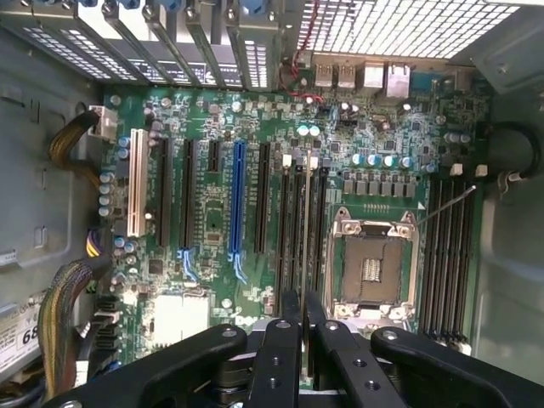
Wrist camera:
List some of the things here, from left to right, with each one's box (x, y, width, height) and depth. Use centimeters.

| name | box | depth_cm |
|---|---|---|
| black cable | [76, 315, 37, 66] | 26.0 |
| green motherboard | [100, 73, 390, 290] | 27.7 |
| white expansion slot | [128, 129, 21, 108] | 26.0 |
| black memory slot | [156, 138, 17, 109] | 26.4 |
| black memory slot | [179, 140, 18, 109] | 26.7 |
| black expansion slot | [207, 140, 14, 33] | 26.7 |
| blue expansion slot | [229, 140, 18, 144] | 26.7 |
| black memory slot | [254, 142, 16, 111] | 26.9 |
| black memory slot | [274, 169, 16, 146] | 27.2 |
| red wire | [280, 0, 44, 104] | 25.3 |
| black memory slot | [288, 166, 16, 124] | 27.5 |
| black memory slot | [311, 167, 18, 124] | 27.6 |
| black memory slot | [419, 178, 21, 155] | 28.0 |
| black memory slot | [434, 179, 21, 156] | 27.9 |
| black memory slot | [443, 180, 21, 154] | 27.6 |
| black memory slot | [454, 193, 21, 142] | 27.7 |
| black cable | [491, 122, 51, 56] | 23.2 |

